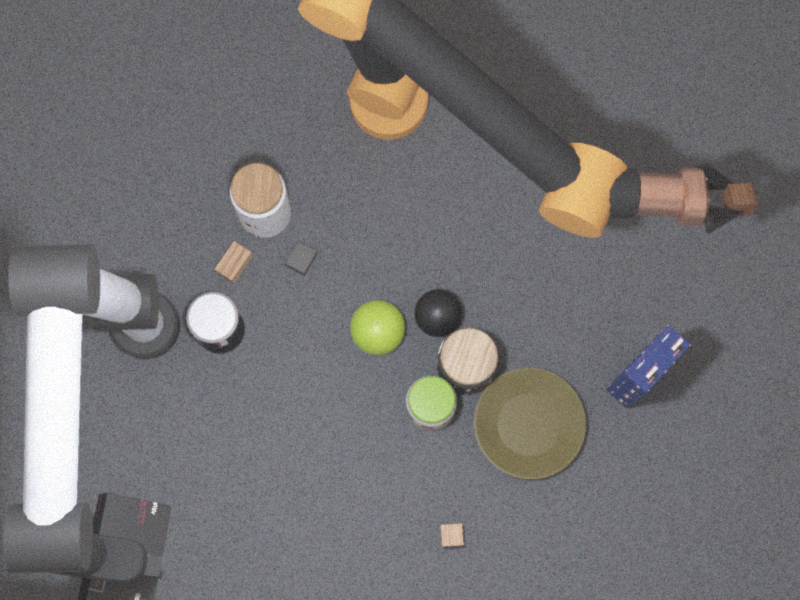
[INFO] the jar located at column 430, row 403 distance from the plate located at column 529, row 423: 0.2 metres
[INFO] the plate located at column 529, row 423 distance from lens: 2.2 metres
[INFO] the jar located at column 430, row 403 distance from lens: 2.1 metres
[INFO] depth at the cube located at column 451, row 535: 2.2 metres
